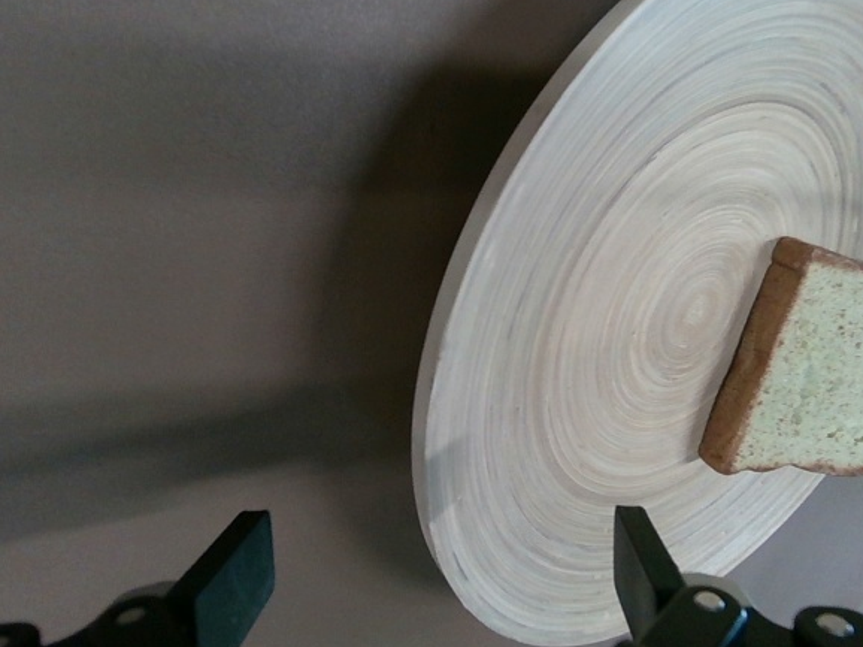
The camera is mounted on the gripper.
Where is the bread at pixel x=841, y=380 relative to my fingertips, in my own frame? 18.7cm to the right / 1.3cm up / 12.0cm forward
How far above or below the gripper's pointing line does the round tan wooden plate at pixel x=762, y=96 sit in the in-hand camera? 13.2cm up
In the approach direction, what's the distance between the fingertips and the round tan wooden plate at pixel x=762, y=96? ~5.7cm
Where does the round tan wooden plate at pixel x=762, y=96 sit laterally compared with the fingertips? 11.2cm to the right
